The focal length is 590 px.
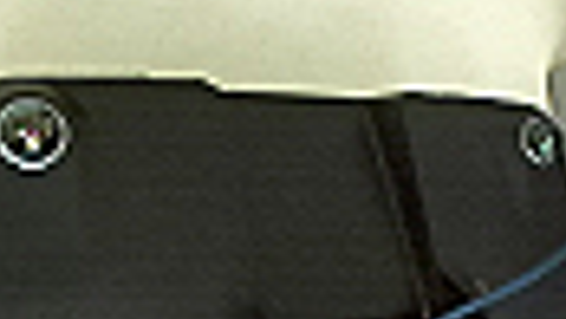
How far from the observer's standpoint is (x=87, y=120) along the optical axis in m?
0.474

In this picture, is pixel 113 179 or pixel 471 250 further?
pixel 471 250

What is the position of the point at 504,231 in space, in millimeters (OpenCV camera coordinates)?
(230, 76, 623)

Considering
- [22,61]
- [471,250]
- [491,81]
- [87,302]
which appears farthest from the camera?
[491,81]

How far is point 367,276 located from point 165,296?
209 mm

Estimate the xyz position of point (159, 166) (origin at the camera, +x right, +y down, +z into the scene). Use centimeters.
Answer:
(-10.2, 0.6, 48.5)

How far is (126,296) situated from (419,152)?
1.076ft

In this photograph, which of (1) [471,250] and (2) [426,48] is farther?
(2) [426,48]

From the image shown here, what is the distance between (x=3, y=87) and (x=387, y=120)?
37.4cm

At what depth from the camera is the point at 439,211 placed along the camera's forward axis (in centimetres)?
59.3

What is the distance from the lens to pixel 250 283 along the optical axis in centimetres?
47.1

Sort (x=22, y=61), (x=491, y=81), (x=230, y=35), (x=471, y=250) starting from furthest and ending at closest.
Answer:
(x=491, y=81)
(x=230, y=35)
(x=22, y=61)
(x=471, y=250)

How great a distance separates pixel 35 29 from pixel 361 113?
1.411ft

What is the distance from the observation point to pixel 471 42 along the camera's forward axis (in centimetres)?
109.0

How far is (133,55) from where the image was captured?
2.661 feet

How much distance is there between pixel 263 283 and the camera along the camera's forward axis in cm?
50.9

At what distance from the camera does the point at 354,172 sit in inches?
24.21

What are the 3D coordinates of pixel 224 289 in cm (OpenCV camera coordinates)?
(-4.7, 10.4, 46.3)

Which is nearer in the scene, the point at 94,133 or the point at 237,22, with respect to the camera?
the point at 94,133

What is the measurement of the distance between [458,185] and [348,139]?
0.123m

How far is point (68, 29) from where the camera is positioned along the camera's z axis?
77.7cm

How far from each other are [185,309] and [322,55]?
1.933ft

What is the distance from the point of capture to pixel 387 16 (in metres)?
1.021
